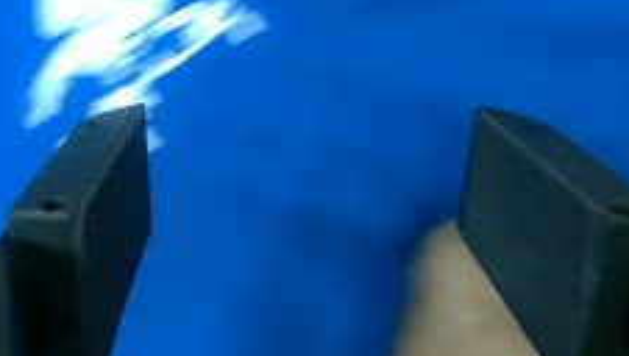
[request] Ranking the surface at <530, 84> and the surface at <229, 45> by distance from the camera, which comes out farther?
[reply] the surface at <229, 45>
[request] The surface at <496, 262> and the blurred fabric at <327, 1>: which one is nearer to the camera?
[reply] the surface at <496, 262>
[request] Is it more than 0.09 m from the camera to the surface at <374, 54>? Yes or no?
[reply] yes
